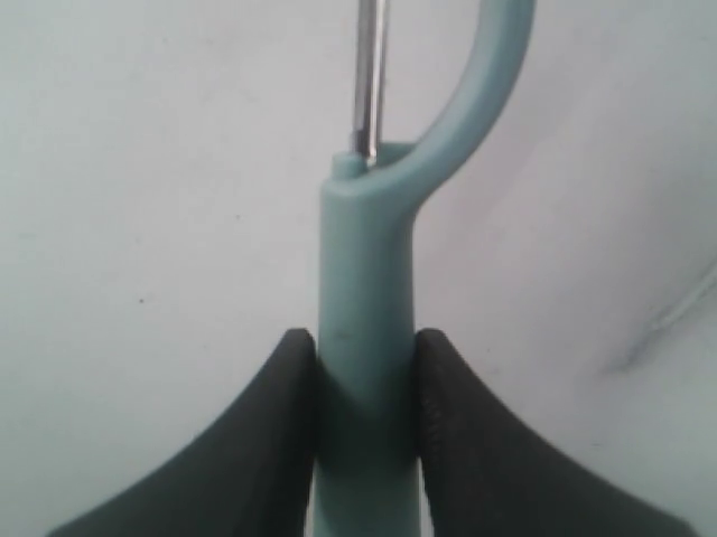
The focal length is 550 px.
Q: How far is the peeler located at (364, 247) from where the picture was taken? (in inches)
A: 4.0 inches.
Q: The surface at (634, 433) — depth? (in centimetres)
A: 17.1 centimetres.
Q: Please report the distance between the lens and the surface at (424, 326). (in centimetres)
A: 16.1 centimetres.
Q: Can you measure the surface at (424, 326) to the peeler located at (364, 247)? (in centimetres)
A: 6.5 centimetres.
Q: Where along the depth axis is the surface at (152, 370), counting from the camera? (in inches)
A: 6.4 inches.
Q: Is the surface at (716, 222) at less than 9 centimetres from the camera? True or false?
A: False.
